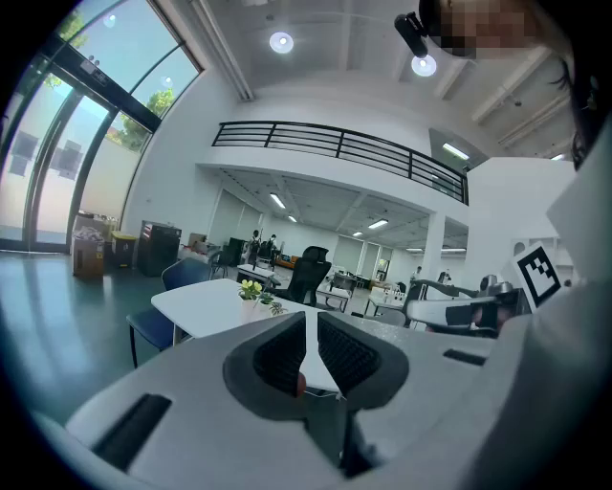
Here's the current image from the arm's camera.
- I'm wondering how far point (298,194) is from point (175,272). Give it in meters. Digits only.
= 3.69
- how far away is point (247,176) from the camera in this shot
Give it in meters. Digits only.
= 3.54
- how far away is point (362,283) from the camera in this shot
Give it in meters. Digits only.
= 4.85
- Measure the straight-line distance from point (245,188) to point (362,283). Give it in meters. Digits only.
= 5.29
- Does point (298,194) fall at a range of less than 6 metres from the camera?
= Yes.
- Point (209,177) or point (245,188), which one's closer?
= point (209,177)
